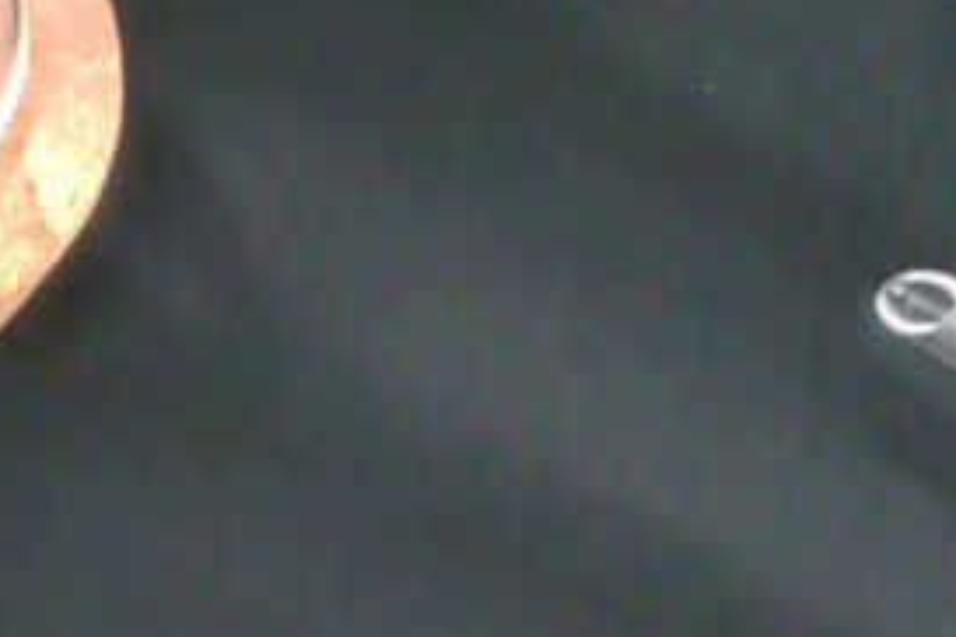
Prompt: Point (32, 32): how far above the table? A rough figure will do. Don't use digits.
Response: Three centimetres.

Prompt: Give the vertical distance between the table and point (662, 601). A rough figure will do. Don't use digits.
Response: Zero centimetres.

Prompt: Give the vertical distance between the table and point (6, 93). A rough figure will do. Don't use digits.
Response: Three centimetres.

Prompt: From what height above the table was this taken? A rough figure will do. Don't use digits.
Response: Twenty-eight centimetres.

